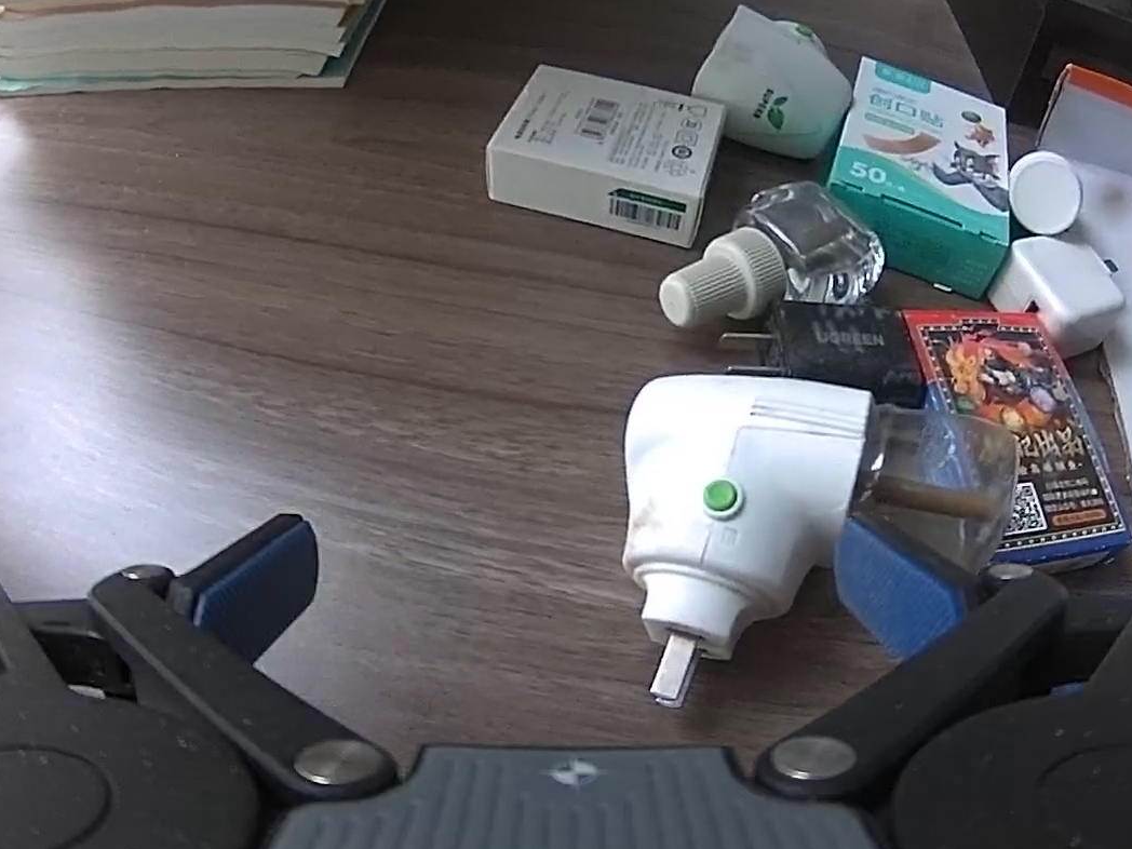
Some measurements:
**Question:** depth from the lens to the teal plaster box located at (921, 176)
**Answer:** 26.9 centimetres

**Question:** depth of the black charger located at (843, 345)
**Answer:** 22.8 centimetres

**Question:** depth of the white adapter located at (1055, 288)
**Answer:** 24.4 centimetres

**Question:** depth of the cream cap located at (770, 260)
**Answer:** 24.1 centimetres

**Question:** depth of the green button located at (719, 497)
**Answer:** 16.8 centimetres

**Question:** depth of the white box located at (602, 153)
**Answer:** 26.9 centimetres

